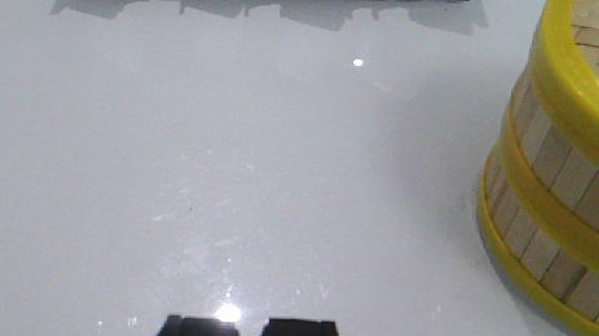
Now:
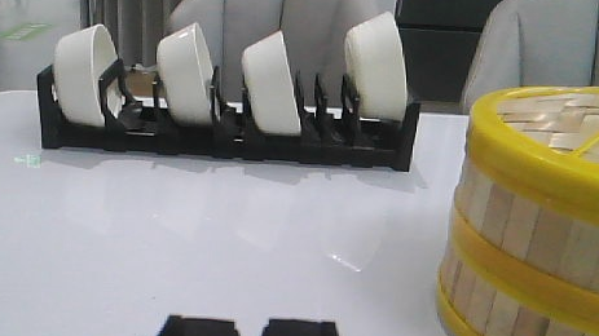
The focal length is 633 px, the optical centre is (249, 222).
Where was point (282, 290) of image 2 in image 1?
[319, 190]
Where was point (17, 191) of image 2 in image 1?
[40, 59]
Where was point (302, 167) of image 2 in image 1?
[346, 0]
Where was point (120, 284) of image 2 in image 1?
[157, 190]
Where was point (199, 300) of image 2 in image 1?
[235, 208]
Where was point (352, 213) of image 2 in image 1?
[398, 73]
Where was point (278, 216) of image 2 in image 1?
[317, 82]
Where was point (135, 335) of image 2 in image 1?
[175, 256]
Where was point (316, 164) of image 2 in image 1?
out of view
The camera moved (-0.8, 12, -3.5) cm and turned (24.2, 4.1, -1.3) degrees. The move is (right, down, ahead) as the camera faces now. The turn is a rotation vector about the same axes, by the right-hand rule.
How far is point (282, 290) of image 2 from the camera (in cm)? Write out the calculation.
In image 1: (319, 190)
Lens distortion: small
With the camera's turn undone = (319, 190) rotated by (-24.2, -4.1, 1.3) degrees = (274, 470)
Shift in y = 470 - 290 = 180 px
Pixels from centre = 470 - 222 = 248 px
Depth = (focal length · move down - pixels from centre · move ahead) / shift = (633 · 12 - 248 · (-3.5)) / 180 = (7596 - (-868)) / 180 = 8464 / 180 = 47.0 cm
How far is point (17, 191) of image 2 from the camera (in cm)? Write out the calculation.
In image 1: (40, 59)
Lens distortion: small
With the camera's turn undone = (40, 59) rotated by (-24.2, -4.1, 1.3) degrees = (-7, 325)
Shift in y = 325 - 191 = 134 px
Pixels from centre = 325 - 222 = 103 px
Depth = (focal length · move down - pixels from centre · move ahead) / shift = (633 · 12 - 103 · (-3.5)) / 134 = (7596 - (-360.5)) / 134 = 7956.5 / 134 = 59.4 cm
